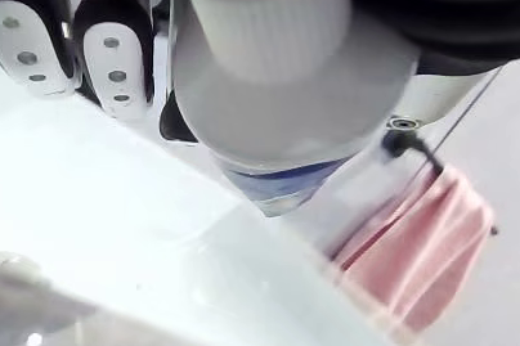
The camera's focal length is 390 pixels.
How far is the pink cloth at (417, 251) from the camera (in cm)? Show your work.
Real size ≈ 26.6 cm
Edges: (376, 297), (474, 190)
Apparent size = √((474 - 376)² + (297 - 190)²) = 145 px
Distance from the camera = focal length · real size / apparent size = 390 · 26.6 / 145 = 71.5 cm
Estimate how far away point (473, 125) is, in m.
0.74
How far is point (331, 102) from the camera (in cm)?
6.6
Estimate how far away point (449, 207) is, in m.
0.68
